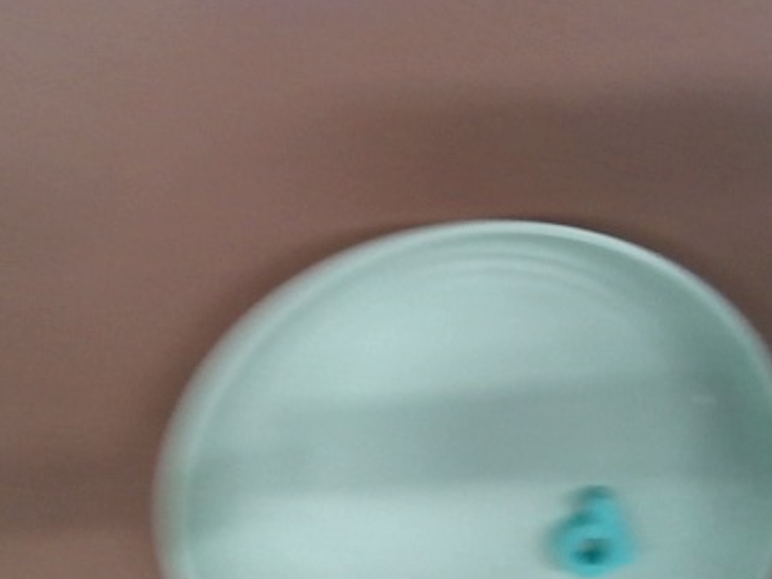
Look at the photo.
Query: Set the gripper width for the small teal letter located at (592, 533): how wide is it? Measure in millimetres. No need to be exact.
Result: 29 millimeters
